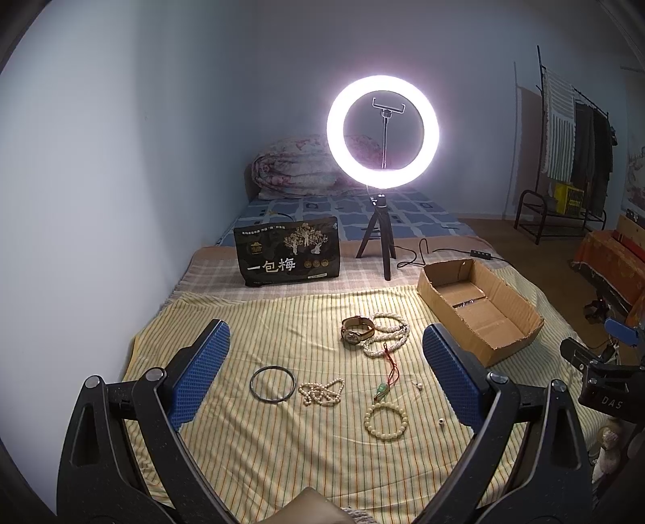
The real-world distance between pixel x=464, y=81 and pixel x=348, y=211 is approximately 156cm.
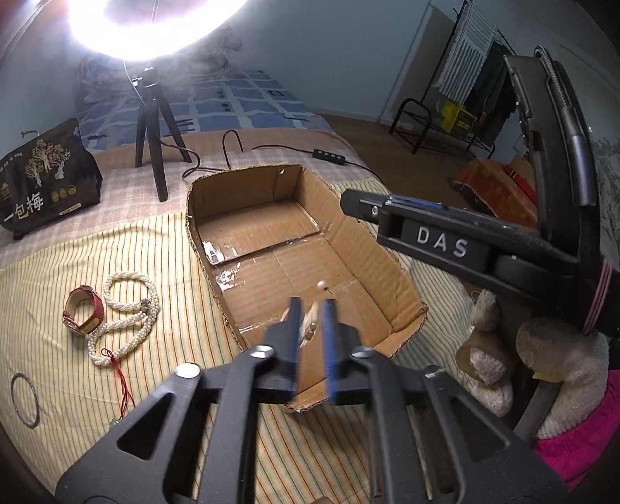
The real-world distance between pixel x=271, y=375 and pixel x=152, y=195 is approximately 35cm.
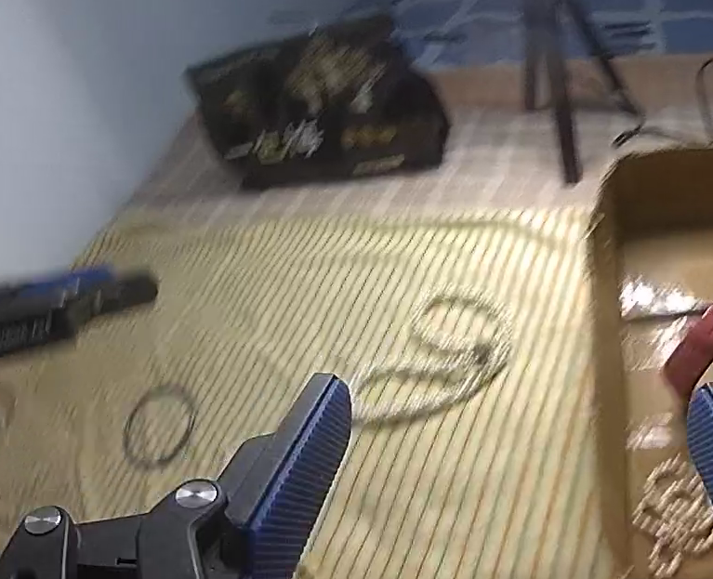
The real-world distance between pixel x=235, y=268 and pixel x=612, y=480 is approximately 37cm.
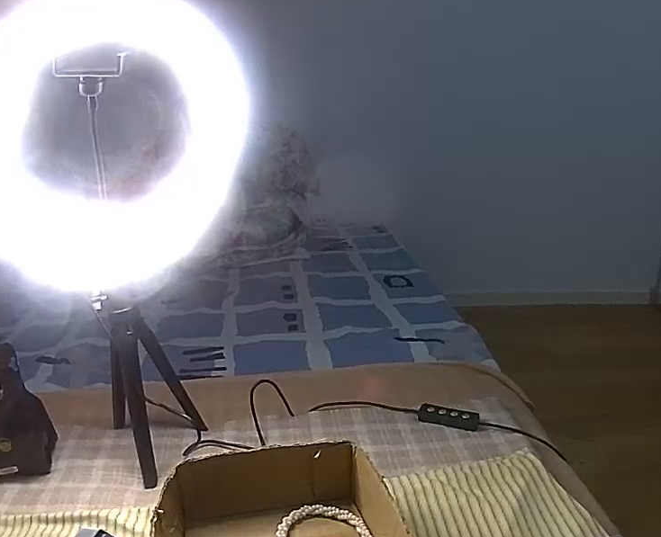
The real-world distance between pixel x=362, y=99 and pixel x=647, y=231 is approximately 120cm.
